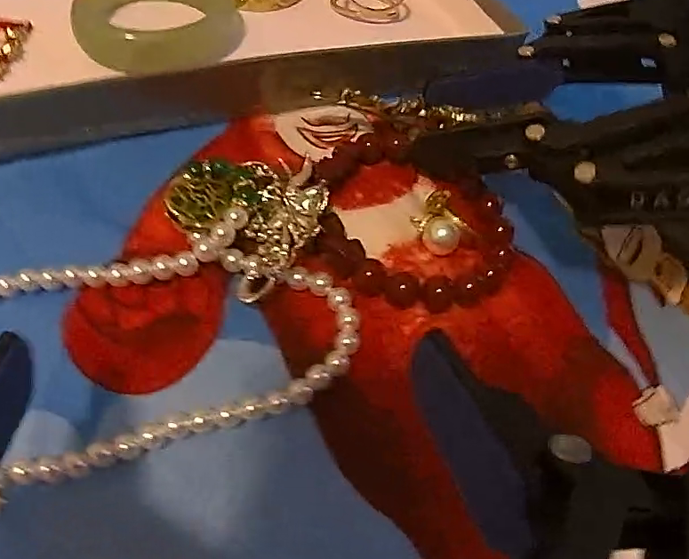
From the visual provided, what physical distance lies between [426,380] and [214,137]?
0.444ft

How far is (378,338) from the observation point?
174 millimetres

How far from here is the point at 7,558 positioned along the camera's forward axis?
4.37 inches

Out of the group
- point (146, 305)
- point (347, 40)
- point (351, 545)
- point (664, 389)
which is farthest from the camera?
point (347, 40)

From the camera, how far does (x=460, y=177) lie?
0.21 m

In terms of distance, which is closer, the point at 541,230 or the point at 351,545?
the point at 351,545

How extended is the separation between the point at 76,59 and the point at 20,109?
0.214ft

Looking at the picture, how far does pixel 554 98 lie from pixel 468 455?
0.24 m

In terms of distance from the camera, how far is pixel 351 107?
0.23 metres

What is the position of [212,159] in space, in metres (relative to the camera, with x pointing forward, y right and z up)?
(0.189, -0.047, 0.043)

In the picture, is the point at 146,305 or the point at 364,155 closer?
the point at 146,305

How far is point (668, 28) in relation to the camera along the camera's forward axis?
0.593ft

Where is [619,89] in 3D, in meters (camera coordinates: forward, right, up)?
(0.299, 0.178, 0.108)

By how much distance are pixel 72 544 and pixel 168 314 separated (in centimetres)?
7.6

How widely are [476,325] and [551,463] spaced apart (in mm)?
105

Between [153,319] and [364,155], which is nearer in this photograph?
[153,319]

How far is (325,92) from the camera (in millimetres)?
221

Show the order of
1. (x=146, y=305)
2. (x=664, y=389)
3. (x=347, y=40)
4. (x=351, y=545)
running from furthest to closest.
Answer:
1. (x=347, y=40)
2. (x=664, y=389)
3. (x=146, y=305)
4. (x=351, y=545)

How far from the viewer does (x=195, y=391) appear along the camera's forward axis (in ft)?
0.50

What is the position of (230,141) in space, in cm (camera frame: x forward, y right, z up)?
(20.4, -4.4, 5.3)

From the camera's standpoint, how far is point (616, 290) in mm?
210

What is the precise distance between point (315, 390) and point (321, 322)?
0.02m

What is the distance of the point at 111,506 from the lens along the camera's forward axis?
0.420ft
